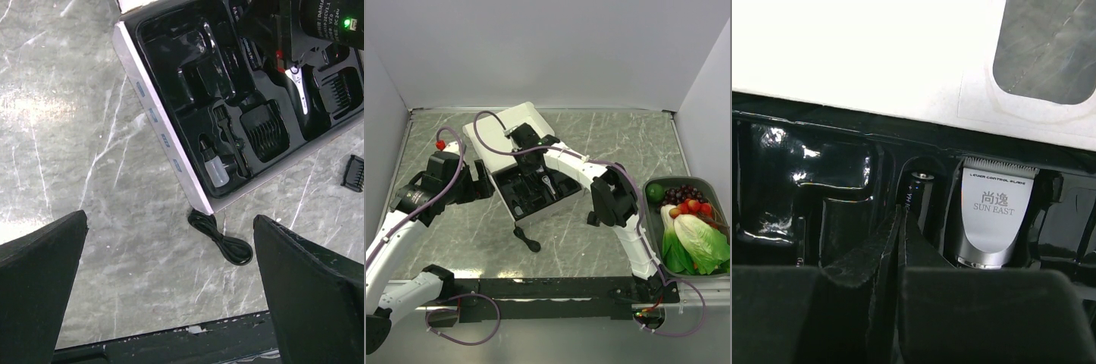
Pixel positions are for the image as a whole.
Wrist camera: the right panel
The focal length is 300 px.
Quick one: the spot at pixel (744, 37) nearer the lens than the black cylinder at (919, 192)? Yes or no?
Yes.

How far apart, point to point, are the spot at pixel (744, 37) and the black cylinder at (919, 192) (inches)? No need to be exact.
Approx. 4in.

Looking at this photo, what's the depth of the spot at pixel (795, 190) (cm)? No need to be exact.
Approx. 18cm.

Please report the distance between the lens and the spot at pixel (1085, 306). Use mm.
Approx. 174mm.

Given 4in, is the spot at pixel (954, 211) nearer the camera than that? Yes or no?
No.

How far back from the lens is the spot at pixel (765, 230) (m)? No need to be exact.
Approx. 0.19m.

